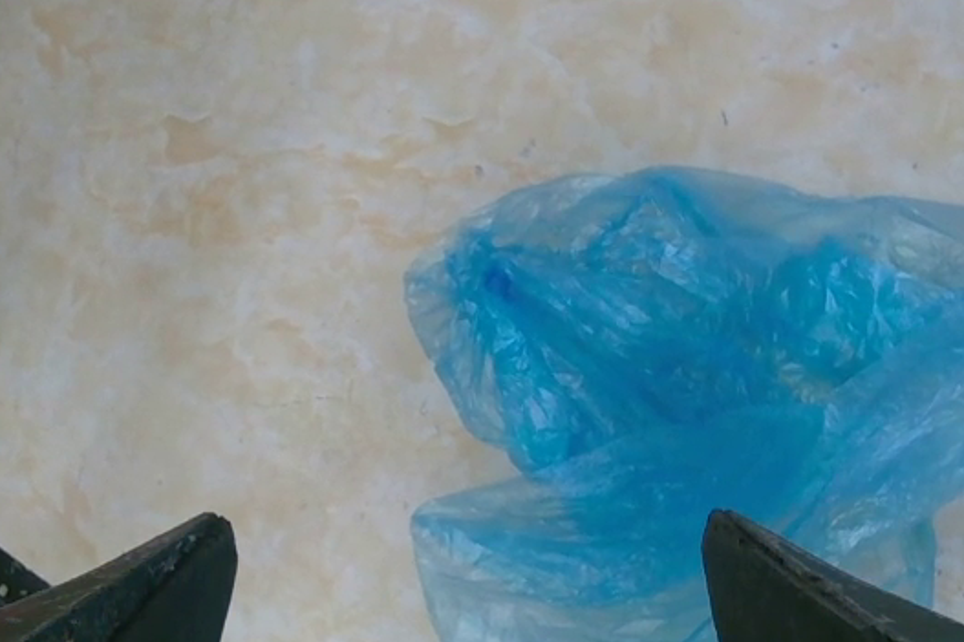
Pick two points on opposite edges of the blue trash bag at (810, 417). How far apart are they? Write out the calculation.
Physical span ~ 19.9 cm
Edges: (615, 177), (933, 569)
Apparent span = sqrt((933 - 615)**2 + (569 - 177)**2) = 505 px
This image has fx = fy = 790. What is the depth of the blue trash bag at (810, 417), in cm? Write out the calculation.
Depth = focal length * physical span / apparent span = 790 * 19.9 / 505 = 31.1 cm
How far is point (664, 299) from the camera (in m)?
0.313
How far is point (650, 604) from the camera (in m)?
0.280
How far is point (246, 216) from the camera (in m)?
0.412
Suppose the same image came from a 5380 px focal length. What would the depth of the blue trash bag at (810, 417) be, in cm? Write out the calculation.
Depth = focal length * physical span / apparent span = 5380 * 19.9 / 505 = 212.0 cm
